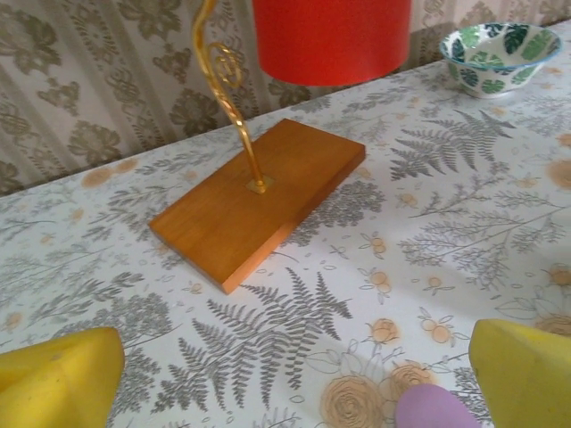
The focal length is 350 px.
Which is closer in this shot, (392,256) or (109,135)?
(392,256)

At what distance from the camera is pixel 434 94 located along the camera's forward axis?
0.45 meters

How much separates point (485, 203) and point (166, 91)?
0.40 metres

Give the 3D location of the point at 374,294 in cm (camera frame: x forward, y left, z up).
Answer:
(27.4, -6.8, -6.3)

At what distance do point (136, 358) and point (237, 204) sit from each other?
16.0 centimetres

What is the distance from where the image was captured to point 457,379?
8.79 inches

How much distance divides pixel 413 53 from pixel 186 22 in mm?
323

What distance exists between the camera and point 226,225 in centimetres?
33.0

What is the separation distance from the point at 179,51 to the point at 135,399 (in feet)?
1.24

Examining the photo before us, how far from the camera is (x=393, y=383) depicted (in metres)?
0.23

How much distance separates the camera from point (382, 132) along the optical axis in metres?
0.41

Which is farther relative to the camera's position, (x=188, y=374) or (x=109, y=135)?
(x=109, y=135)

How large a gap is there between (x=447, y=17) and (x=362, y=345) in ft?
1.56

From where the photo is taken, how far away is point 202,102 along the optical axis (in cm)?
47.3

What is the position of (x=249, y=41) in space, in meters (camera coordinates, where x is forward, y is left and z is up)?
(0.437, 0.050, 0.219)

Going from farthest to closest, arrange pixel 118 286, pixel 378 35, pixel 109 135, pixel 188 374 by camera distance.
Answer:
pixel 109 135 > pixel 118 286 > pixel 188 374 > pixel 378 35

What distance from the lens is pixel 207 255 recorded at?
1.011 feet

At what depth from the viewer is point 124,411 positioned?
0.807ft

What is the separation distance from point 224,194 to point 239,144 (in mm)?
114

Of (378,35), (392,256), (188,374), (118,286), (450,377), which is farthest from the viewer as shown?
(118,286)

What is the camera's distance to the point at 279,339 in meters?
0.26

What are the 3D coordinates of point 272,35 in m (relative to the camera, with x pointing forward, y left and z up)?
(0.168, 0.008, 0.087)

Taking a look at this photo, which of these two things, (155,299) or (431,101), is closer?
(155,299)
